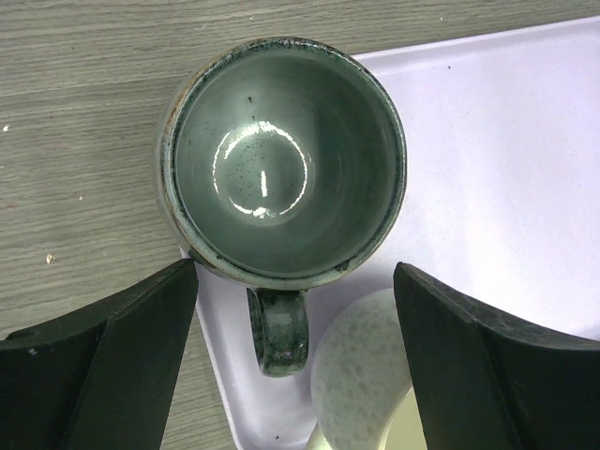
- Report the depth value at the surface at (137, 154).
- The surface at (137, 154) sits about 18.7 cm away.
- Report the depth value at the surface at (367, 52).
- The surface at (367, 52) sits about 20.6 cm away.
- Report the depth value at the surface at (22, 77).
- The surface at (22, 77) sits about 17.2 cm away.
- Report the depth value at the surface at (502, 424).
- The surface at (502, 424) sits about 7.3 cm away.
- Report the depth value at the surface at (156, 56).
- The surface at (156, 56) sits about 18.4 cm away.
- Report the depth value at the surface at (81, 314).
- The surface at (81, 314) sits about 8.9 cm away.
